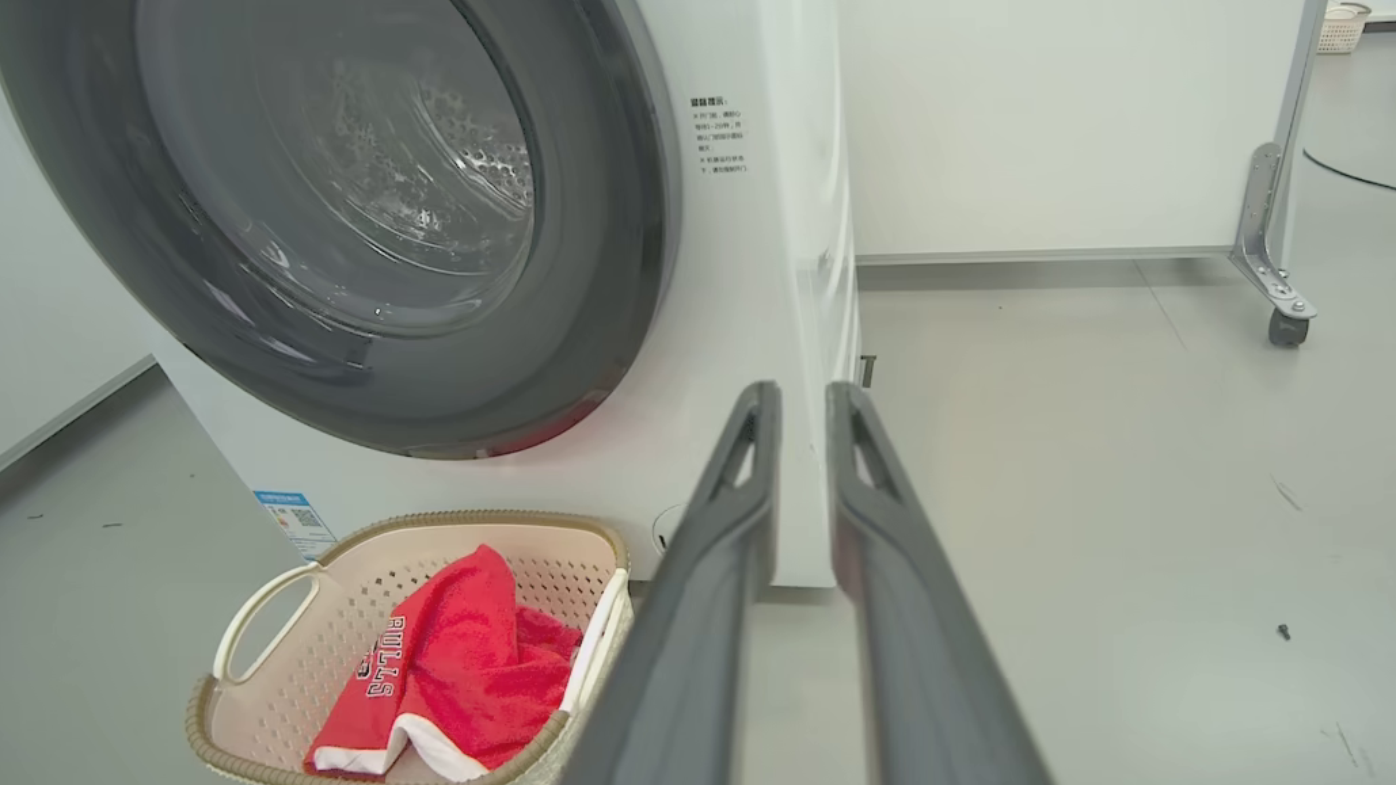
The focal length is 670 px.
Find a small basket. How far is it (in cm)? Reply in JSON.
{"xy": [254, 716], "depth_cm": 46.3}
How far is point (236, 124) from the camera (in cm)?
43.7
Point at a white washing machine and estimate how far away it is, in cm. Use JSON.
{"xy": [423, 92], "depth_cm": 42.2}
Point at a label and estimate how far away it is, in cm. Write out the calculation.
Position in the image: (718, 122)
Edges: (715, 96), (723, 173)
Size in the image = √((723 − 715)² + (173 − 96)²) = 77 px
Physical size ≈ 4.2 cm
Depth = focal length × physical size ÷ size in the image = 670 × 4.2 ÷ 77 = 36.5 cm
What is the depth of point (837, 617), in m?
0.590
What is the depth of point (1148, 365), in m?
0.845
